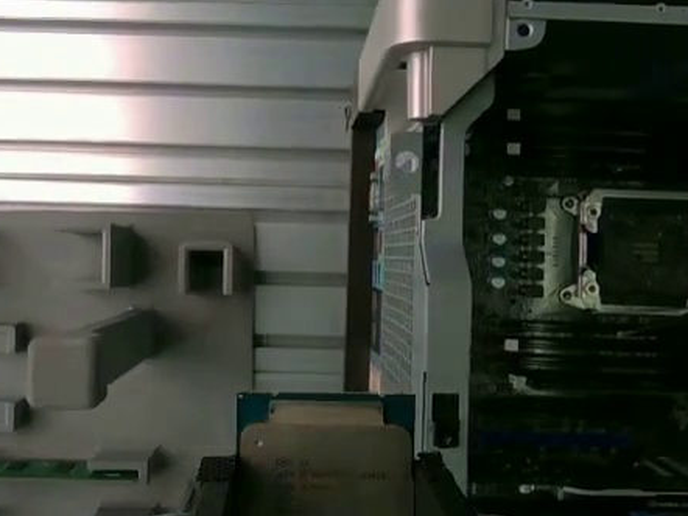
depth of the point at (x=33, y=182)	38 cm
the cpu at (x=326, y=490) vs the point at (x=447, y=204) farther	the point at (x=447, y=204)
depth reading for the point at (x=472, y=33)	23 cm
camera-to-point at (x=41, y=345) distance	24 cm
the cpu at (x=326, y=490) to the point at (x=41, y=345) dist	15 cm
lens-to-point at (x=17, y=148) distance	38 cm
distance camera to the point at (x=603, y=440)	39 cm
